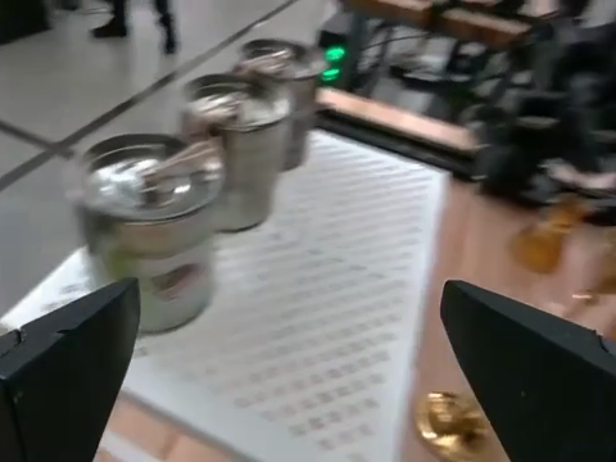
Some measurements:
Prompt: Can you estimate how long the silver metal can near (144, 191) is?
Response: It's 116 mm long.

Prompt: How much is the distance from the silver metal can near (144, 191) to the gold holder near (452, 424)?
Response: About 373 mm, straight-line.

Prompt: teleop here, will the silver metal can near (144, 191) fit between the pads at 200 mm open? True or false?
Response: True

